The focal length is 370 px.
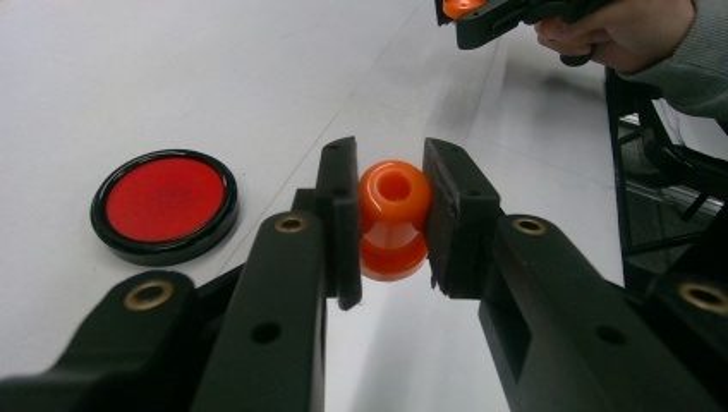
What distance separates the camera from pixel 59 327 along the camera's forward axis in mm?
156

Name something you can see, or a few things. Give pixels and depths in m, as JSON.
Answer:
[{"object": "orange stamp", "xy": [394, 220], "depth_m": 0.095}]

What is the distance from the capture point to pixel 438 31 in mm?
371

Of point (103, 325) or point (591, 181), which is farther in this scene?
point (591, 181)

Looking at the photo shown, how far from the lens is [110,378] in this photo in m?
0.041

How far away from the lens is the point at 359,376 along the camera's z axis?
15.9cm

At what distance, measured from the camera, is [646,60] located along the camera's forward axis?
0.276 m

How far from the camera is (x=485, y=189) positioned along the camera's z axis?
81 millimetres

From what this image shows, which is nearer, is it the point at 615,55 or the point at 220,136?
the point at 220,136

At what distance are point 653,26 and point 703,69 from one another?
0.055 m

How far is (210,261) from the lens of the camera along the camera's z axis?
18.4 centimetres

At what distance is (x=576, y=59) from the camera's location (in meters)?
0.300

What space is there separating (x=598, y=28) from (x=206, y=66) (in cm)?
28.3

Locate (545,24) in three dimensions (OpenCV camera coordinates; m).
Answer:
(0.124, -0.124, 0.253)

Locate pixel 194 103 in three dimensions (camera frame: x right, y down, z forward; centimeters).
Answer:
(-11.6, -7.1, 25.5)

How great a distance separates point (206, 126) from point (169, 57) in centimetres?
8.8

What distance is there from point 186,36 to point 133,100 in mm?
89

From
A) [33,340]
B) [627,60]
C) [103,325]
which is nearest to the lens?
[103,325]
